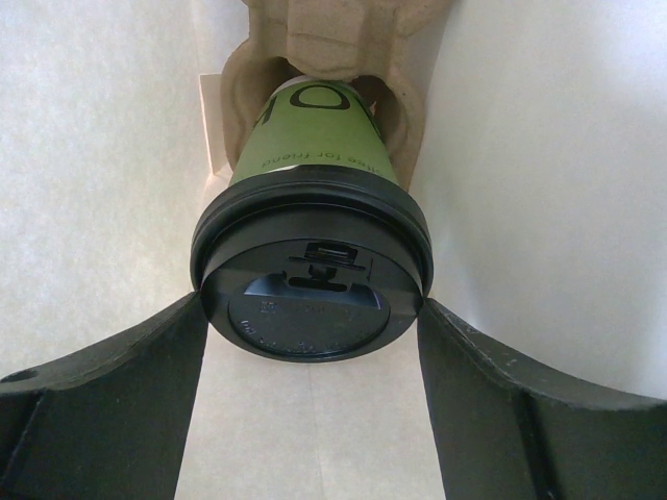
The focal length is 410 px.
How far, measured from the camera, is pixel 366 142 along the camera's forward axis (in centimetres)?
15.9

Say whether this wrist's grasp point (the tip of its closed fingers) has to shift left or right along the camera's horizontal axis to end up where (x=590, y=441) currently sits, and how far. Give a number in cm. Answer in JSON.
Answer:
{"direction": "right", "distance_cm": 3.9}

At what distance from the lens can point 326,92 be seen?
0.606 feet

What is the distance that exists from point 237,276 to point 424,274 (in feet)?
0.20

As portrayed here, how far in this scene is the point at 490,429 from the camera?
7.9cm

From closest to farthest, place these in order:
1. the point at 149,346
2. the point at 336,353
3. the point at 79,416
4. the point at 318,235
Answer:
the point at 79,416
the point at 149,346
the point at 318,235
the point at 336,353

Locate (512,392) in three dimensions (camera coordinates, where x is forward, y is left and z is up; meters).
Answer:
(0.069, -0.031, -0.024)

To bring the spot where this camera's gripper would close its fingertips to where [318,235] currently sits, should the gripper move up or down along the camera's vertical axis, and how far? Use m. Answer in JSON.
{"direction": "up", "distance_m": 0.022}

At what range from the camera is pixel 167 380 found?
10.3 cm

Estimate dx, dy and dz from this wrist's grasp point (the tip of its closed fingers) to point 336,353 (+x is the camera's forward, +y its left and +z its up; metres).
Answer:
(0.004, -0.007, -0.020)

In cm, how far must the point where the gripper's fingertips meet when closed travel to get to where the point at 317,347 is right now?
1.7

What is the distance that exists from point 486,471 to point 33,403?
0.08 meters

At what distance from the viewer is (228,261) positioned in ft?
0.39

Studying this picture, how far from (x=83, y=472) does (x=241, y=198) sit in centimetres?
7.6

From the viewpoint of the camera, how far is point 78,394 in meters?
0.07

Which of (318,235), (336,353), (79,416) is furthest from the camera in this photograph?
(336,353)

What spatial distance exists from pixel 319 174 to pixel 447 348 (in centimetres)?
6.2

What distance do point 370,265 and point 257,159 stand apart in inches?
2.22

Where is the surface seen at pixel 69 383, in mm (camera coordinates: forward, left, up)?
(67, 44, -22)

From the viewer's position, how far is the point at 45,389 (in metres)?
0.06

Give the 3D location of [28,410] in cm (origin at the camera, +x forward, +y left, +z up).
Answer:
(5.7, 4.3, -2.2)

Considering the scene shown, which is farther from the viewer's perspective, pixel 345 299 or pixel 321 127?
pixel 321 127

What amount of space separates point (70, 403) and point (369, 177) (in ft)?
0.31

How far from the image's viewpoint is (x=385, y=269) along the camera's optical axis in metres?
0.12

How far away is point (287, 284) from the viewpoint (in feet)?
0.42

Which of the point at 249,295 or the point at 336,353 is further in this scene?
the point at 336,353

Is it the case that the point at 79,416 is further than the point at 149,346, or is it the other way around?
the point at 149,346
